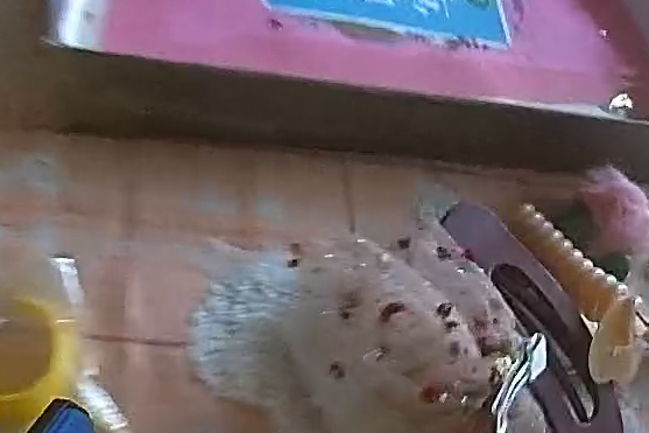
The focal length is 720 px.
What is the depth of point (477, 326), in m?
0.20
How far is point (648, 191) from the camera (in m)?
0.32
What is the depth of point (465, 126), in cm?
26.5
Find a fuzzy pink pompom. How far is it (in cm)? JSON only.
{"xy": [615, 203], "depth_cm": 26.3}
